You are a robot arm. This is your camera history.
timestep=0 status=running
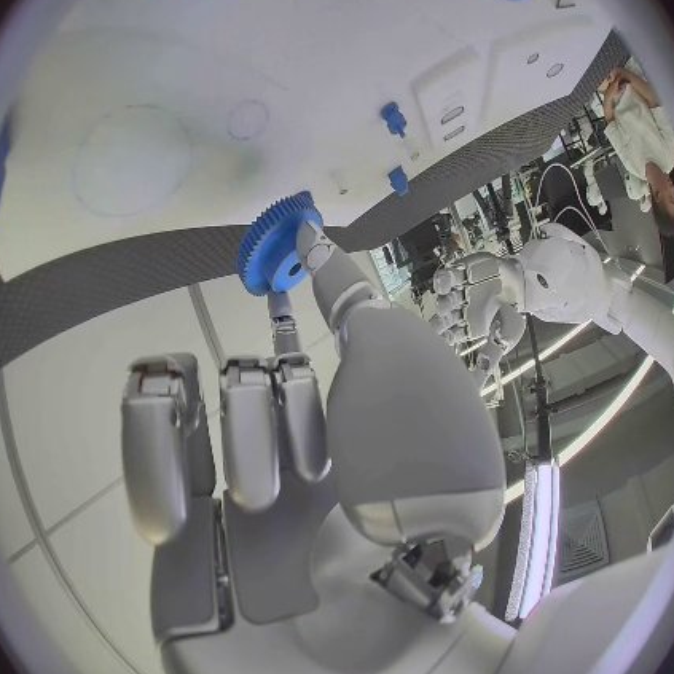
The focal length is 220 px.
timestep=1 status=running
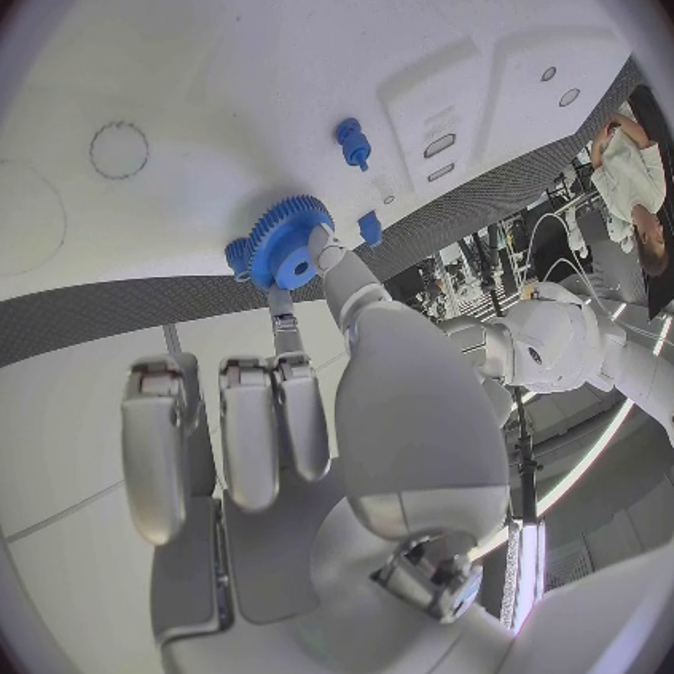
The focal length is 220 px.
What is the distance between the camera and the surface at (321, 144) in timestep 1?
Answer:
Approximately 9.7 cm.
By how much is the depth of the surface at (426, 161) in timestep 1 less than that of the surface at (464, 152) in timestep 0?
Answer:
10.1 cm.
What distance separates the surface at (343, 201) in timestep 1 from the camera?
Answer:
Approximately 15.7 cm.
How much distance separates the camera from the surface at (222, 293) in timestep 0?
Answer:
Approximately 85.5 cm.
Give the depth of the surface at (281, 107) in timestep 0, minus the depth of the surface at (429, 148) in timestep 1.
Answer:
-3.4 cm.
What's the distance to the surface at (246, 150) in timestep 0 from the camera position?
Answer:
Approximately 10.1 cm.
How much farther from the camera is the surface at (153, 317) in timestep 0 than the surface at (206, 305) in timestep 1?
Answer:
46.3 cm.
